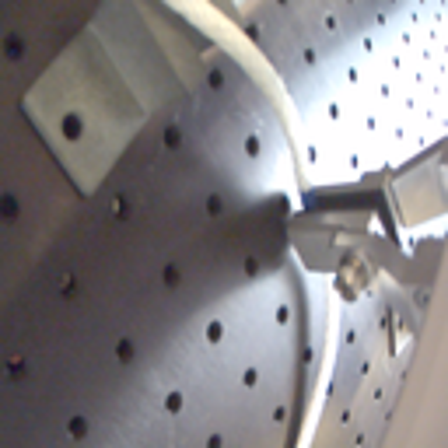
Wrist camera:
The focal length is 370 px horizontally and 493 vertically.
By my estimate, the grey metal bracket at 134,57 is 9.8 centimeters from the camera.
